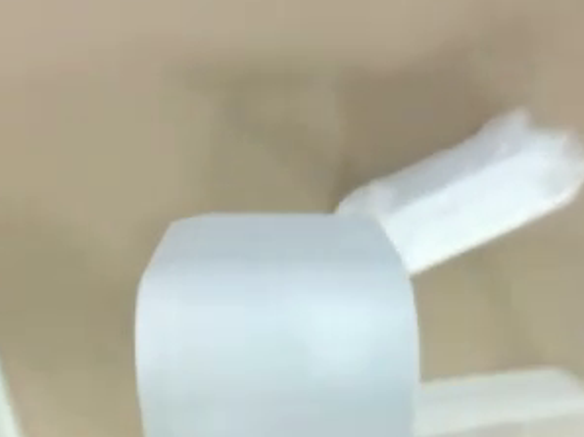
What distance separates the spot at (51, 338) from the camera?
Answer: In camera coordinates, the spot at (51, 338) has a depth of 55.1 cm.
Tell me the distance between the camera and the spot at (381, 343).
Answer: The estimated depth of the spot at (381, 343) from the camera is 11.7 cm.
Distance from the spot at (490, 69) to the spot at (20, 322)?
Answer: The Euclidean distance from the spot at (20, 322) to the spot at (490, 69) measures 42.5 cm.
